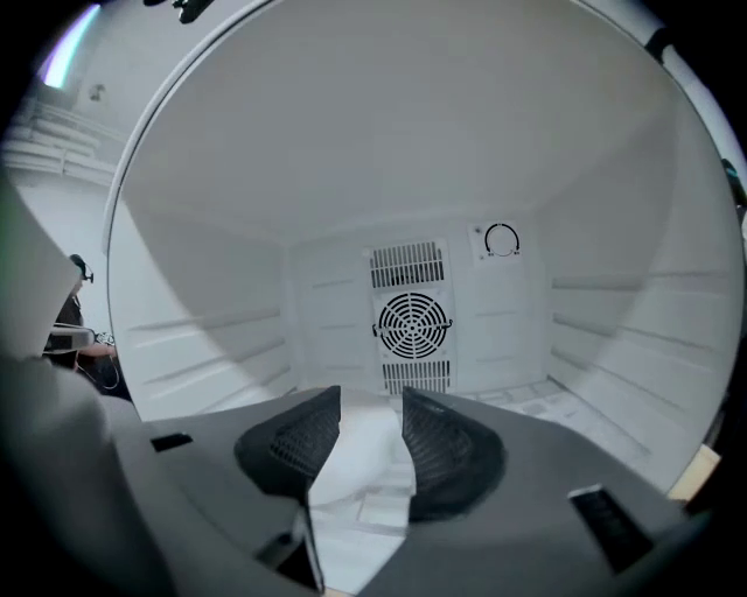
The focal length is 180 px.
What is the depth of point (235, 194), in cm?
10.8
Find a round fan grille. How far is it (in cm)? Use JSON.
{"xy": [413, 324], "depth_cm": 20.7}
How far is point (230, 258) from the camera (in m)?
0.156
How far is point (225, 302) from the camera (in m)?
0.150
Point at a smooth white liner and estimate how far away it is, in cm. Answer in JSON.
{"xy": [210, 292], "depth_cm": 13.3}
